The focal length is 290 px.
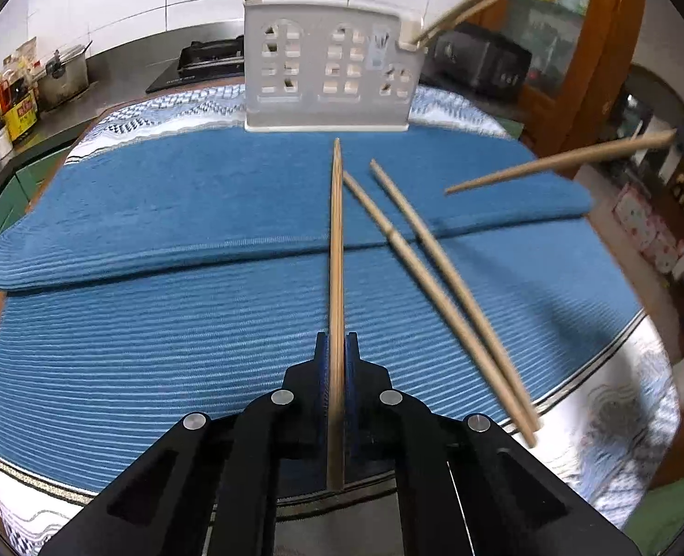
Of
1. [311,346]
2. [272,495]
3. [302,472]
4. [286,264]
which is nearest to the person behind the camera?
[272,495]

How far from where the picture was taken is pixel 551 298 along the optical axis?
190mm

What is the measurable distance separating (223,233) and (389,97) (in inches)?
9.06

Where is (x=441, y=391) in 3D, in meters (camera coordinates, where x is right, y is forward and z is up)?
(0.054, 0.140, -0.062)

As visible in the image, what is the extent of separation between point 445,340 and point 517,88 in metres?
0.960

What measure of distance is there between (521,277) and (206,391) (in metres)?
0.232

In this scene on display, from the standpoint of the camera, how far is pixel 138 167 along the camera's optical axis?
20.9cm

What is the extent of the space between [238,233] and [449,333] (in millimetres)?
145

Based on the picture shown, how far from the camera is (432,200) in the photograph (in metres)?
0.224

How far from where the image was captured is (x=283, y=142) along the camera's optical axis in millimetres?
251

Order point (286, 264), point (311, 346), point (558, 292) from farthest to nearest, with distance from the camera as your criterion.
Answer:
point (558, 292)
point (286, 264)
point (311, 346)

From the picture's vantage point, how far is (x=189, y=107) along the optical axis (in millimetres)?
292

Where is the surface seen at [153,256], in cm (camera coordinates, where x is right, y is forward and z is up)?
(-11.8, 15.1, 1.2)

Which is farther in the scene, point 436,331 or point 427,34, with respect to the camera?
point 427,34

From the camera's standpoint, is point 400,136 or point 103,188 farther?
point 400,136

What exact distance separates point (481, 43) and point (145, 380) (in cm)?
98.3

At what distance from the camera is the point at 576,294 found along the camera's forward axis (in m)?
0.198

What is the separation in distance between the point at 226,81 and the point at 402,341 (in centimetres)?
51.5

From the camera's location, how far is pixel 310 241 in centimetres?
18.0

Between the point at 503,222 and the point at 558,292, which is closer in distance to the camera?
the point at 558,292

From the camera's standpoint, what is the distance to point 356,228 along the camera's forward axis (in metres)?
0.192

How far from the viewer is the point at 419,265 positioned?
178 mm

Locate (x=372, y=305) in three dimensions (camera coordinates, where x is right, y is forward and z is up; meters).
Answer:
(0.018, 0.167, -0.016)
